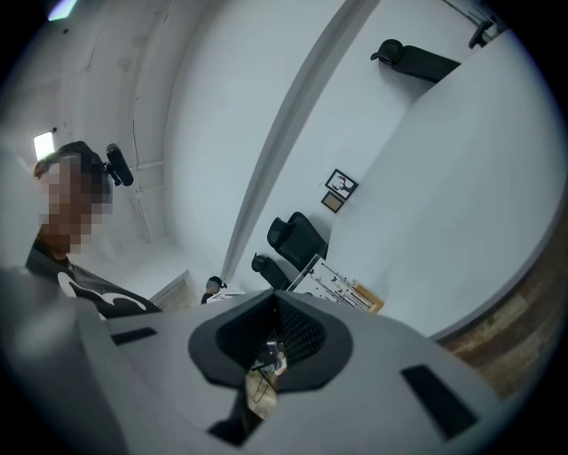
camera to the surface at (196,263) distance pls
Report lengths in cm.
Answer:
220.9 cm
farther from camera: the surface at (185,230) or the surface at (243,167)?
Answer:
the surface at (185,230)
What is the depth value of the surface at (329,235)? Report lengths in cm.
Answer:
108.8 cm
